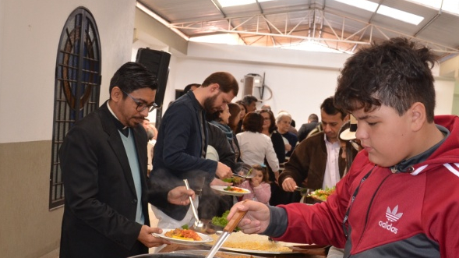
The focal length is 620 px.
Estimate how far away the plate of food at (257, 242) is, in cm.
278.9
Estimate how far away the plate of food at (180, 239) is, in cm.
271.5
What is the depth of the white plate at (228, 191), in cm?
367.9
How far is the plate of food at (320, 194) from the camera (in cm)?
427.3
